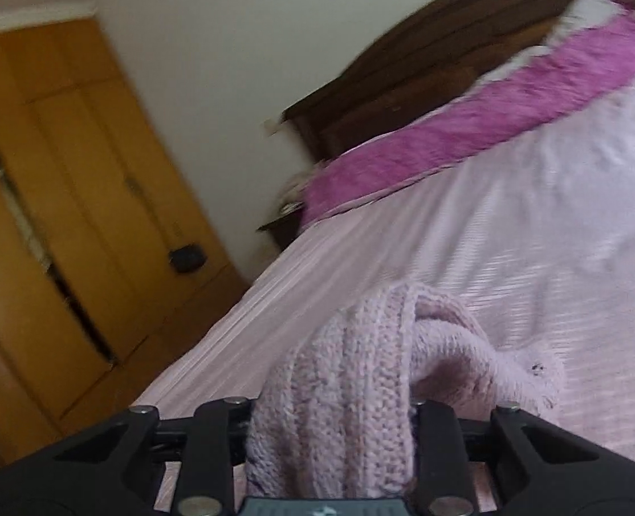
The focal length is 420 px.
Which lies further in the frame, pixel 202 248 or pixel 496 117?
pixel 202 248

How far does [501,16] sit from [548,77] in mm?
587

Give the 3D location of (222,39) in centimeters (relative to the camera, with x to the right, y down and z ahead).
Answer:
(-57.1, -130.6, 226.1)

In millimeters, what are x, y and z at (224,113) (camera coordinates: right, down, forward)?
(-573, -893, 2481)

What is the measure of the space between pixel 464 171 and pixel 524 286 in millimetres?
800

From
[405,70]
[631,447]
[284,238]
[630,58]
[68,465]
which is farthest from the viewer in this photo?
[284,238]

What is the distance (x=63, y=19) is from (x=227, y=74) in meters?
1.378

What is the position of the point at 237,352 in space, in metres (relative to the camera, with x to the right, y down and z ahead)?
(-0.156, 0.182, 0.804)

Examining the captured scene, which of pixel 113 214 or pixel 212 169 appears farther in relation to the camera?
pixel 212 169

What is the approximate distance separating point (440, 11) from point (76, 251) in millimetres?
2185

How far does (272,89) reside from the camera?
7.529ft

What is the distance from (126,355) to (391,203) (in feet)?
5.255

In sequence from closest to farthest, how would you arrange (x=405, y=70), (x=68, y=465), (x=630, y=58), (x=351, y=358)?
1. (x=68, y=465)
2. (x=351, y=358)
3. (x=630, y=58)
4. (x=405, y=70)

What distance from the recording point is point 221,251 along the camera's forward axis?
2886 millimetres

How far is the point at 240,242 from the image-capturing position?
9.413 feet

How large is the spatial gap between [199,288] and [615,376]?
2.572 m

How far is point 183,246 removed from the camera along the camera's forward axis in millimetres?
2592

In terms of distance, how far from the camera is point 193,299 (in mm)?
2567

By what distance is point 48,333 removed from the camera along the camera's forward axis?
1.766 meters

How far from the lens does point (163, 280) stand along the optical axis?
242.5 centimetres

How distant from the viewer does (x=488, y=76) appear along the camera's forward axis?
159.7cm

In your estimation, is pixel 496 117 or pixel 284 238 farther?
pixel 284 238

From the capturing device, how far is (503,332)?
1.354 ft
